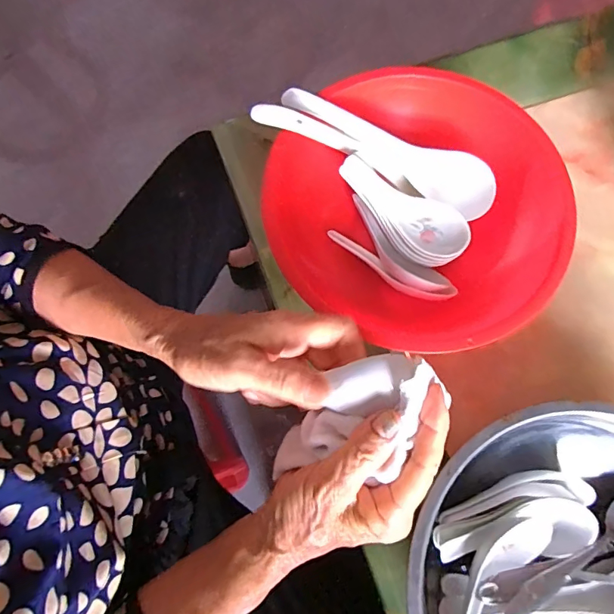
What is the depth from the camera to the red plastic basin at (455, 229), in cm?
40.2
